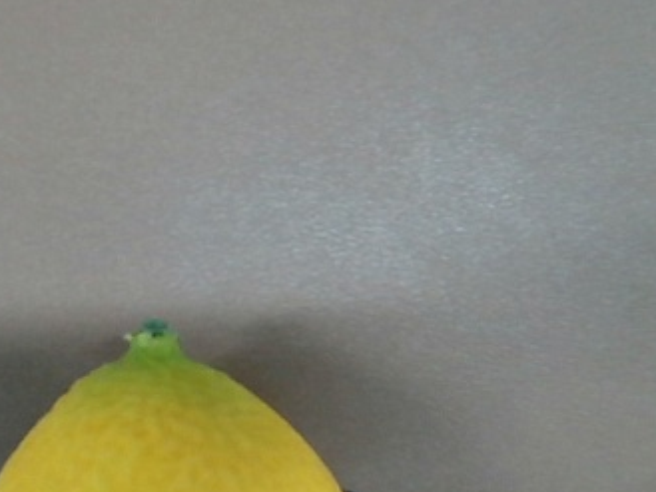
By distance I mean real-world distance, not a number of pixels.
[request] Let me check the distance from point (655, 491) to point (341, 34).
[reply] About 107 mm apart.
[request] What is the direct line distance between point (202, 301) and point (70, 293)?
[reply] Roughly 26 mm in a straight line.
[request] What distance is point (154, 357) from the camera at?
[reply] It's roughly 129 mm from the lens.
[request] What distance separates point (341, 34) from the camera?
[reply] I'd estimate 156 mm.
